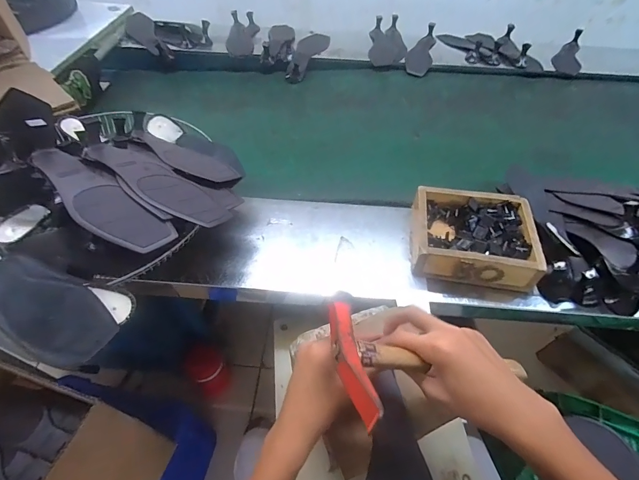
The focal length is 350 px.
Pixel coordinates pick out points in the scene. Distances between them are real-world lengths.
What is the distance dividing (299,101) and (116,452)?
86.1cm

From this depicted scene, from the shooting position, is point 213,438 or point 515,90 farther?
point 213,438

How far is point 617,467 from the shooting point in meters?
0.586

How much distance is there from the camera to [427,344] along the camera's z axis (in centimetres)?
32.3

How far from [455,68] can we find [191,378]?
1.202 meters

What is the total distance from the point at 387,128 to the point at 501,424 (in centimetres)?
68.5

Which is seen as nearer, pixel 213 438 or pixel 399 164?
pixel 399 164

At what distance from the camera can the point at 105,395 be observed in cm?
93.0

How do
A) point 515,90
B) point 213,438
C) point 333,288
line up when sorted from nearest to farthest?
point 333,288
point 515,90
point 213,438

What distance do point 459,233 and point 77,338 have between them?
548 millimetres

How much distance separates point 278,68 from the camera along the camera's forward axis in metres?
1.029

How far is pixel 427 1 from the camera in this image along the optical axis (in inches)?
70.88

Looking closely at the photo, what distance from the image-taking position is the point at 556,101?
89.2cm

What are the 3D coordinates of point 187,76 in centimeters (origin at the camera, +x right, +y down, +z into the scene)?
(-40.6, -50.3, 107.2)

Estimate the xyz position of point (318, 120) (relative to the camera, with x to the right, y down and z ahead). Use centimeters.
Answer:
(-0.3, -29.6, 86.3)

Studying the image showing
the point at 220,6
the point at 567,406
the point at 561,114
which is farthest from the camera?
the point at 220,6

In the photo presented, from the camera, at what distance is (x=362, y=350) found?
315 mm

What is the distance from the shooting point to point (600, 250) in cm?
52.1

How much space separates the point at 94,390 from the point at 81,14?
1231 mm

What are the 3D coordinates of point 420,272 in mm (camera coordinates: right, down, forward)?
(157, 51, 538)

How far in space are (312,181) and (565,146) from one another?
57.3cm

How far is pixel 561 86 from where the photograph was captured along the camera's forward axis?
0.954 metres

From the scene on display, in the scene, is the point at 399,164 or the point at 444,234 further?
the point at 399,164
